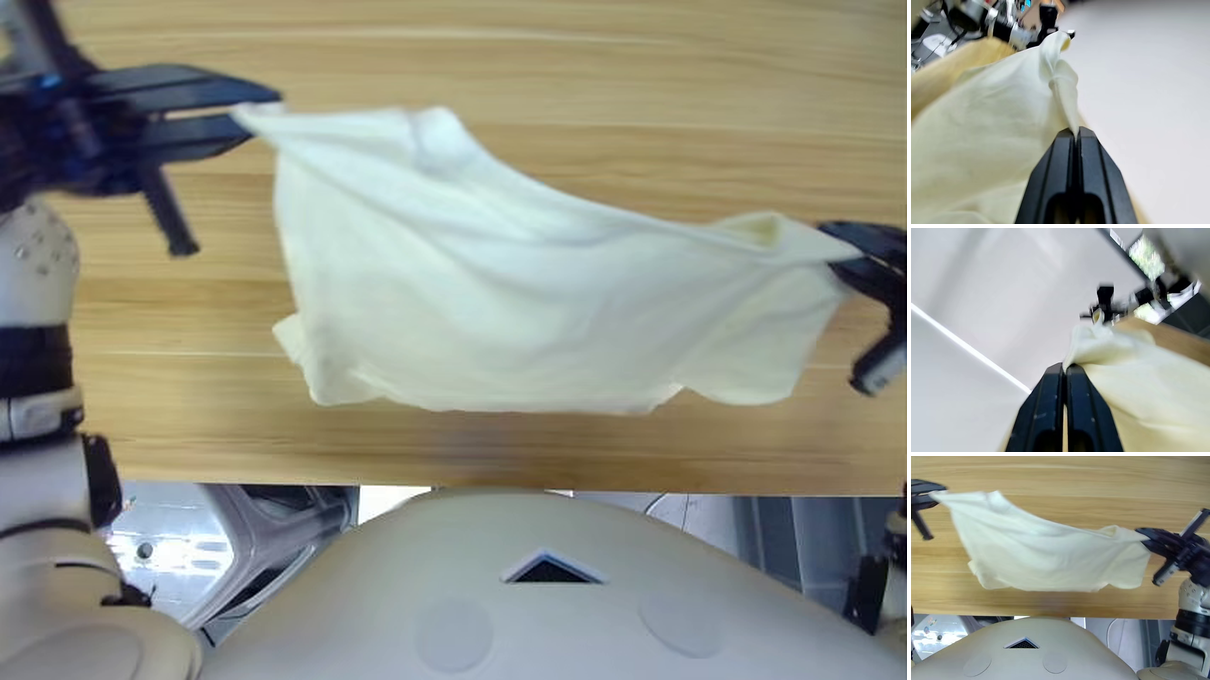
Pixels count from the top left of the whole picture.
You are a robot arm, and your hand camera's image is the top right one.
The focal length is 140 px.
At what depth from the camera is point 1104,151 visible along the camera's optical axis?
0.069 m

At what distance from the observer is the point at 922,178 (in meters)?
0.177

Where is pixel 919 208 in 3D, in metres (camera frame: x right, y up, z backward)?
(-0.174, -0.106, -0.164)

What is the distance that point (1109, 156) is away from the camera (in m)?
0.068

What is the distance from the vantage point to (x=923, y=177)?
7.01 inches

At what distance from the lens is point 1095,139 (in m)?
0.074

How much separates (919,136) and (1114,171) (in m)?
0.267

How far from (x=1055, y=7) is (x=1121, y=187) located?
40.2 centimetres

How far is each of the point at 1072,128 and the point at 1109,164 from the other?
30 millimetres

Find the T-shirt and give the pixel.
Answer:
(990, 130)

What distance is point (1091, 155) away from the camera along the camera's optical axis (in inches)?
2.63

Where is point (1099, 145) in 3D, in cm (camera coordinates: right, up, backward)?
(1.8, -1.3, -7.1)

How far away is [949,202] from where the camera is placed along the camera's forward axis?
0.557 ft

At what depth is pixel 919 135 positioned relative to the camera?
201 millimetres
